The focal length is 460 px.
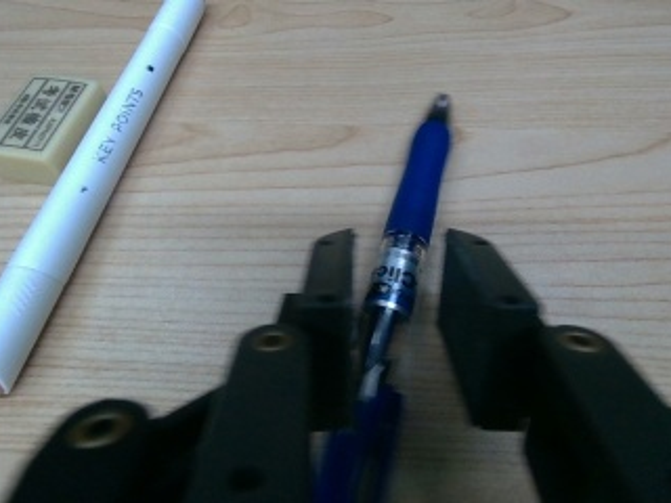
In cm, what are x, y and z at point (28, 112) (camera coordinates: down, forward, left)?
(-4.0, 13.3, 8.8)

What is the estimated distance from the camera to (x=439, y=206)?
12.4cm

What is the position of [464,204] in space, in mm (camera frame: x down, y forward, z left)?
(-13, 126, -36)

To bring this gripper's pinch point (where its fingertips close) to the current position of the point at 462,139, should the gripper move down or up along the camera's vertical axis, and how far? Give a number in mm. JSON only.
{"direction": "up", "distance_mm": 41}

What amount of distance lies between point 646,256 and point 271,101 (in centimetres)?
11.9

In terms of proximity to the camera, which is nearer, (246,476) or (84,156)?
(246,476)

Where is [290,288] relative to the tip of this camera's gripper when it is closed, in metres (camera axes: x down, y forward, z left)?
(0.003, 0.004, 0.025)

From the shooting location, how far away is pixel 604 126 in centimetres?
13.8

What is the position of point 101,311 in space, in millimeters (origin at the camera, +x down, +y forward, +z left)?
(15, 115, 58)

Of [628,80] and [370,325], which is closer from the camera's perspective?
[370,325]

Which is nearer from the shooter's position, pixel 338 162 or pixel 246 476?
pixel 246 476

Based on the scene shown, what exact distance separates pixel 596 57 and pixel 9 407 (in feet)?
0.656

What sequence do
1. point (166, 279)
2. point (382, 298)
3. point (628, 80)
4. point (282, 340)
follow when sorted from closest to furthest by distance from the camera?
1. point (282, 340)
2. point (382, 298)
3. point (166, 279)
4. point (628, 80)

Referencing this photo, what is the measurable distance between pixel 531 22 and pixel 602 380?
5.99 inches

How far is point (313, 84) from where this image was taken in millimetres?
153

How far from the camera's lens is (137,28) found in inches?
6.77

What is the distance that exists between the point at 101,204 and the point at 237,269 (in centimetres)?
4.2

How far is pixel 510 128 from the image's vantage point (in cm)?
13.9

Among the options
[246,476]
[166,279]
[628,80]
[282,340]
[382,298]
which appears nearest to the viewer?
[246,476]

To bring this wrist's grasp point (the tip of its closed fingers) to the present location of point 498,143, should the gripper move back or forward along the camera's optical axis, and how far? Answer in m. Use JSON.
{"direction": "forward", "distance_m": 0.025}

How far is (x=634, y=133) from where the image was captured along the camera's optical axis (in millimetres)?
137

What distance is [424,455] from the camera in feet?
0.311

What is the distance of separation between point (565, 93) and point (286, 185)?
0.097m

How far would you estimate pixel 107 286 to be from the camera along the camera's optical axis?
119mm

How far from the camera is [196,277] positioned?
0.119 meters

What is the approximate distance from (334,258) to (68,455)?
0.050 metres

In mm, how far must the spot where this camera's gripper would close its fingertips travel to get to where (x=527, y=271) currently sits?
36
